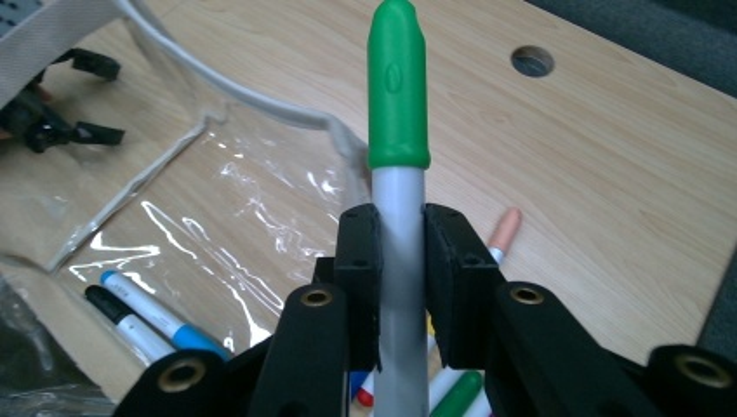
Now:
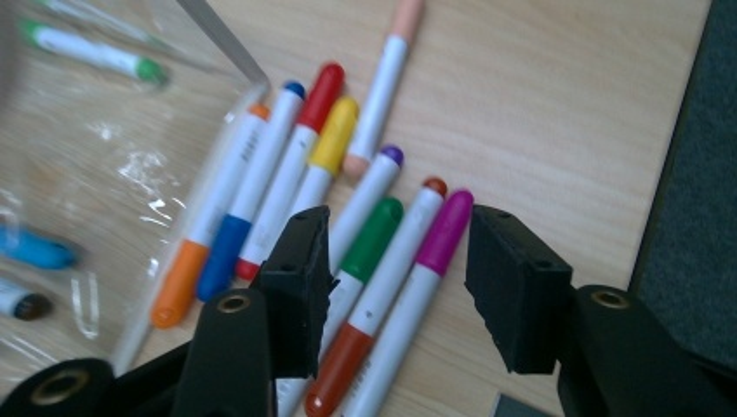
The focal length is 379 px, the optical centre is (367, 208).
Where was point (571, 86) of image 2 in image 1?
[613, 315]
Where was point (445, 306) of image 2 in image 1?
out of view
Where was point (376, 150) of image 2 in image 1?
hidden
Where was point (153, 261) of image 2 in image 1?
hidden
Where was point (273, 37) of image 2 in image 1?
hidden
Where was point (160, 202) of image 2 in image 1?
hidden
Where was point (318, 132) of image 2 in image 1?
hidden
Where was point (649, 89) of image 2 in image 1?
[669, 334]
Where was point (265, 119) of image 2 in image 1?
hidden
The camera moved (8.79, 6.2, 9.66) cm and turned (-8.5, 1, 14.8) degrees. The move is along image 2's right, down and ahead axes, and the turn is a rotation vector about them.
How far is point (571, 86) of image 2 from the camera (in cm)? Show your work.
Match in image 1: (613, 315)
Lens distortion: small
Without the rotation = (613, 315) rotated by (8.5, -1, -14.8) degrees = (611, 193)
Parallax in y = 193 − 86 = 107 px
Pixels from centre = 193 − 208 = -15 px
Depth = (focal length × move down − pixels from centre × move ahead) / parallax = (379 × 6.2 − (-15) × 9.66) / 107 = (2349.8 − (-144.9)) / 107 = 2494.7 / 107 = 23.3 cm
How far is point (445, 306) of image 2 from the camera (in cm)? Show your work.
Match in image 1: out of view, so can't triangulate
Depth ≈ 19.9 cm
